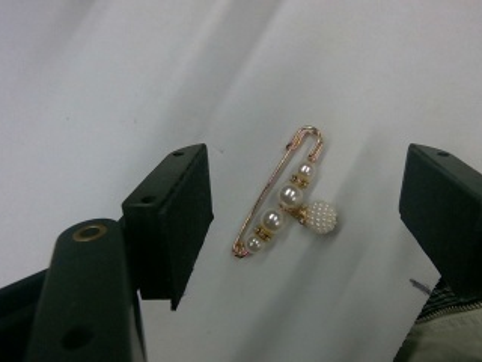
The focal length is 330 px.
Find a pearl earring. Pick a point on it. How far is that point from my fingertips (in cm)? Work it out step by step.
Where the fingertips would meet: pixel (314, 199), depth ~ 11.2 cm
Pearl earring: pixel (317, 214), depth ~ 12.4 cm
Forward = object depth - fingertip depth = 12.4 - 11.2 = 1.2 cm
Right of the fingertips ~ 0.2 cm
Down from the fingertips ~ 0.6 cm
Total distance = sqrt(forward**2 + right**2 + down**2) = sqrt(1.2**2 + 0.2**2 + 0.6**2) = 1.4 cm
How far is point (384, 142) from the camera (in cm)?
12.8
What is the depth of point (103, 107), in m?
0.137
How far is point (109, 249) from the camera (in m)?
0.066
